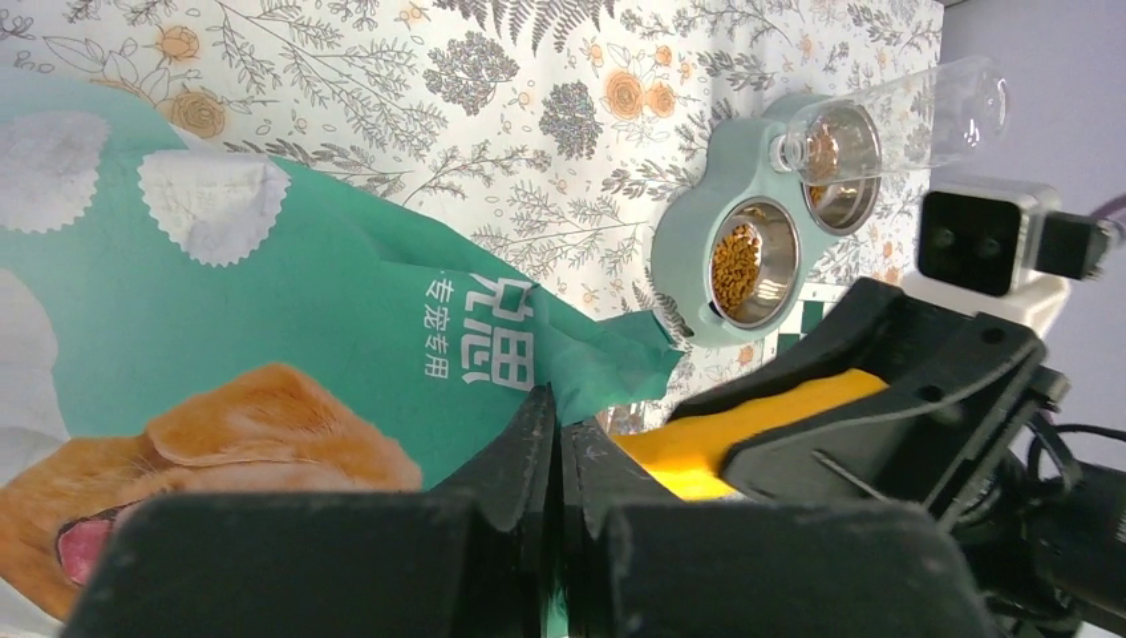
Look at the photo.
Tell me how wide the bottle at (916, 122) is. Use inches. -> About 2.7 inches.
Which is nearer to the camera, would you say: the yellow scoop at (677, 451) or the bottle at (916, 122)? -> The yellow scoop sits closer.
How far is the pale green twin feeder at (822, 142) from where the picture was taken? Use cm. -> It's about 48.0 centimeters away.
